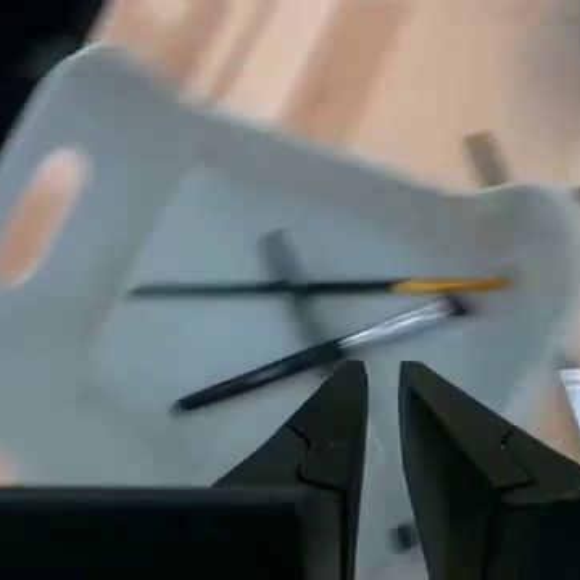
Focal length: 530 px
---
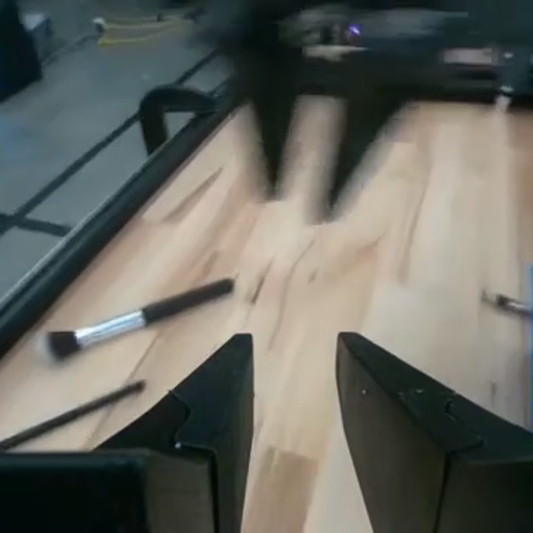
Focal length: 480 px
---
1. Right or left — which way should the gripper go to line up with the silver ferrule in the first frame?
Right
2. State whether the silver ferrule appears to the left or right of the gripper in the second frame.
Left
